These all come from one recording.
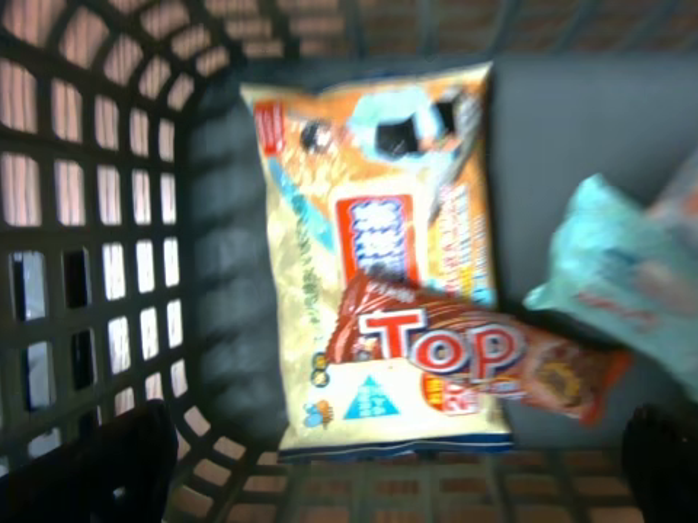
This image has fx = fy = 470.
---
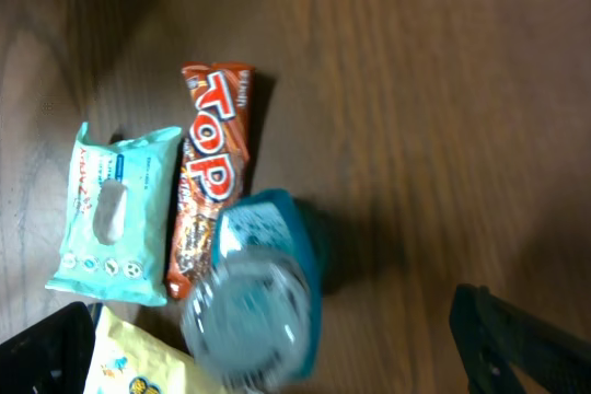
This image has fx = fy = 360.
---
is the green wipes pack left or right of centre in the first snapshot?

Right.

